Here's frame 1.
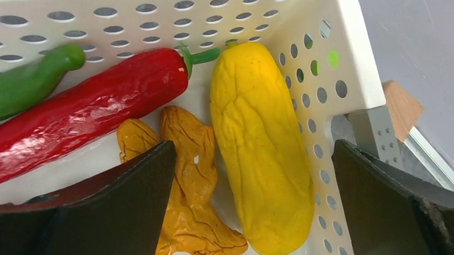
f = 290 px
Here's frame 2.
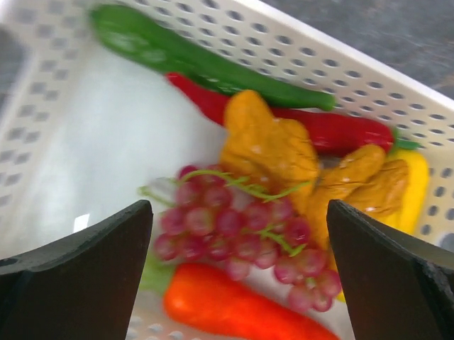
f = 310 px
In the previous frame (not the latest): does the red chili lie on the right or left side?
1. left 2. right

1

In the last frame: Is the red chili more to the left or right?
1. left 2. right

2

